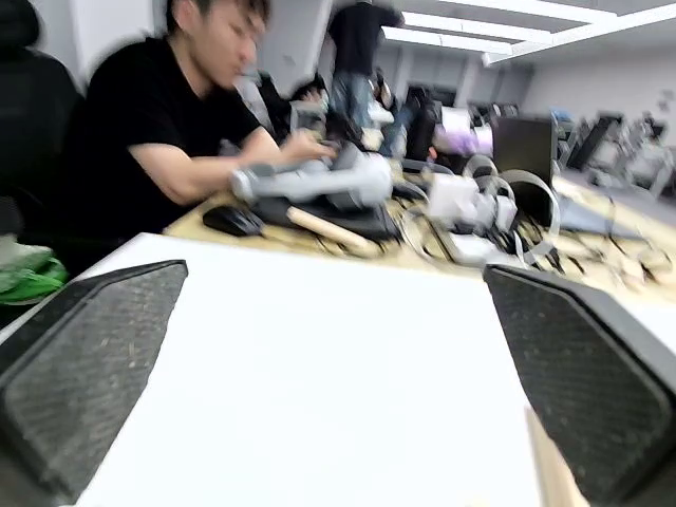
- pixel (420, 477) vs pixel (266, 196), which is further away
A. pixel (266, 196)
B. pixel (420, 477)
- A
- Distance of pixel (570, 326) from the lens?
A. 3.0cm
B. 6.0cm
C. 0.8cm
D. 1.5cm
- B
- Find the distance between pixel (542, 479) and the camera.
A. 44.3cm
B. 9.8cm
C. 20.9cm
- C
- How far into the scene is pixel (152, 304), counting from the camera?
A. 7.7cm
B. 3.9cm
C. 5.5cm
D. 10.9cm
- A
